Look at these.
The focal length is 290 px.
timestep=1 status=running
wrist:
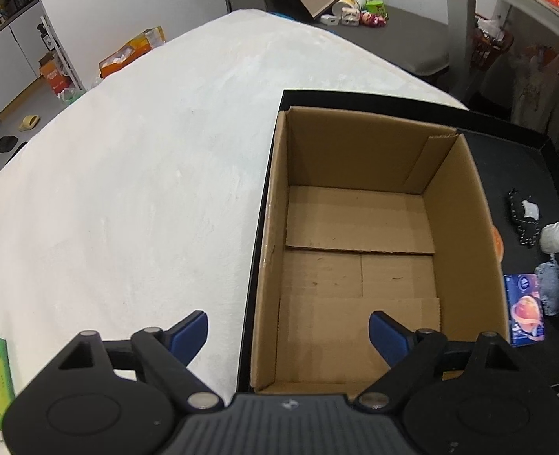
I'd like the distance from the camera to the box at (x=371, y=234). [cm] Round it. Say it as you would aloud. twenty-seven centimetres
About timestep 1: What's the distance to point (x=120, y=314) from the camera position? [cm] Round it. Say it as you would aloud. twenty-five centimetres
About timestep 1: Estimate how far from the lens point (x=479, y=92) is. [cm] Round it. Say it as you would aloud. sixty-nine centimetres
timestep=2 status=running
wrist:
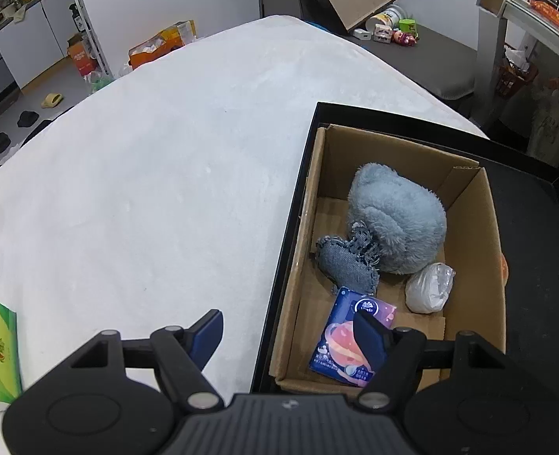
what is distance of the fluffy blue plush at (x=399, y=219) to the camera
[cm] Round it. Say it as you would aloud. twenty-one centimetres
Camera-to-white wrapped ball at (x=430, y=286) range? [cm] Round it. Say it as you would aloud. twenty-two centimetres
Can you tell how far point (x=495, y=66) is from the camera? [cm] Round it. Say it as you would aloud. thirty-eight centimetres
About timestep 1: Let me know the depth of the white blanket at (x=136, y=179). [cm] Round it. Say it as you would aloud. thirty-four centimetres
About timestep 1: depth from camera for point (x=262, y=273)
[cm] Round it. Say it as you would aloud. sixteen centimetres
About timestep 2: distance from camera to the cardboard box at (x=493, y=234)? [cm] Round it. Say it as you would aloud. nineteen centimetres
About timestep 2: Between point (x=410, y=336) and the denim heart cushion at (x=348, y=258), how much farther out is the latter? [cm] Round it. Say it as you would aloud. fifteen centimetres
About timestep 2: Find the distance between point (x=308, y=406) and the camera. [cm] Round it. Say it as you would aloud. six centimetres
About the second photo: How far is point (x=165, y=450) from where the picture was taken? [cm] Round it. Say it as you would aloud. four centimetres
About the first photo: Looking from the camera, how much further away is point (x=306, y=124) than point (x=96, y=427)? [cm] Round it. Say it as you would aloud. nineteen centimetres
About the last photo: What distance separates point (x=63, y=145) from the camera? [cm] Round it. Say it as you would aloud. forty-three centimetres
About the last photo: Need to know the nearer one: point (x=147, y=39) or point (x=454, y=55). point (x=454, y=55)
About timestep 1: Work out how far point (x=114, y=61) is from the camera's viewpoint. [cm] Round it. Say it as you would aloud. ninety-seven centimetres
